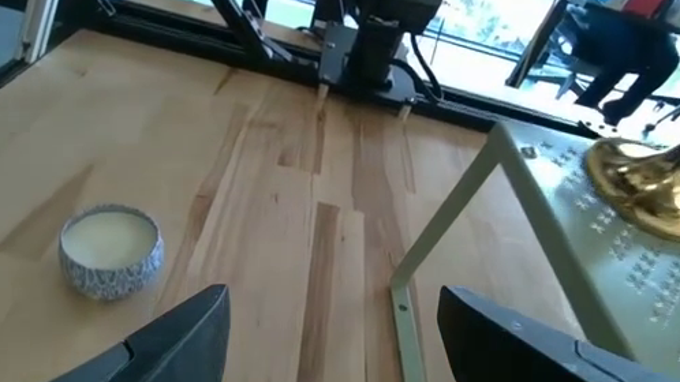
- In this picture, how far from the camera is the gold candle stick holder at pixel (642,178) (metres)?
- 0.22 metres.
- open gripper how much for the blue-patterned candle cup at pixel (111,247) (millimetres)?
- 60 millimetres.
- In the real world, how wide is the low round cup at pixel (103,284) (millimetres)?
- 60 millimetres.
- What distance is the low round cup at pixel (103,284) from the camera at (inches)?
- 10 inches.
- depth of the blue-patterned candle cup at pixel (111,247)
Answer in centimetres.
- 28 centimetres.
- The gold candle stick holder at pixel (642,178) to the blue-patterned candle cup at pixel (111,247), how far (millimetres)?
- 299 millimetres.
